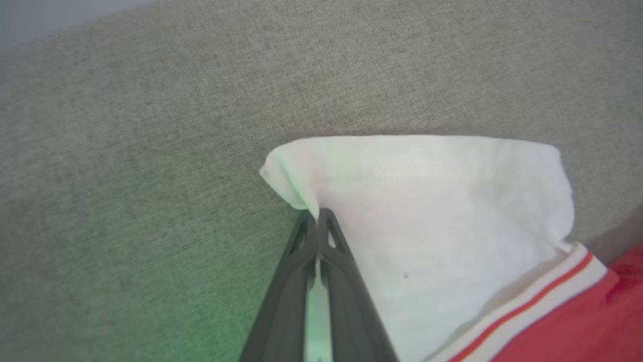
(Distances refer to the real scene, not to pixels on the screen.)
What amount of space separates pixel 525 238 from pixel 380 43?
0.114m

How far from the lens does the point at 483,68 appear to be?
0.121 meters

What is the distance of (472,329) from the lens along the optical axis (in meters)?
0.101

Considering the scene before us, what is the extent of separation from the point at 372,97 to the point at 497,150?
6.4cm

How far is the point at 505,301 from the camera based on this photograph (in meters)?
0.105

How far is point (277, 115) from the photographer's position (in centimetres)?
10.4

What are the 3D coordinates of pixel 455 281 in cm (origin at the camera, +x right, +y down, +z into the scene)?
(5.8, 4.8, 10.4)

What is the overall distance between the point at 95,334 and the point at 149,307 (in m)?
0.023

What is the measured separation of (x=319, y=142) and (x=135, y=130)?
0.074 meters

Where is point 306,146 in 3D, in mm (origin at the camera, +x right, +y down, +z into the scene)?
(-6, -11, 103)

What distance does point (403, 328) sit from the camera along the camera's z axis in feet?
0.323

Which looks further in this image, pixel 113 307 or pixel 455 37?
pixel 455 37

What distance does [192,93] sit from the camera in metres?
0.101

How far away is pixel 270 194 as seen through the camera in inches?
3.96

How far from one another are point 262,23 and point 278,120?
4.6cm

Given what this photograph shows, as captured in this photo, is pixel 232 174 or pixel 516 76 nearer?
pixel 232 174

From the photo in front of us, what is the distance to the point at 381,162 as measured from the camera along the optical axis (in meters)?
0.105

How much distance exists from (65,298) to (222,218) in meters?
0.066

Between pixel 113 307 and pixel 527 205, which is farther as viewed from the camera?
pixel 527 205

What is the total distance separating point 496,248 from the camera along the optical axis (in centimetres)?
10.9

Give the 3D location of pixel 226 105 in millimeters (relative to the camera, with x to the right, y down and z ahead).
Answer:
(-39, -27, 102)
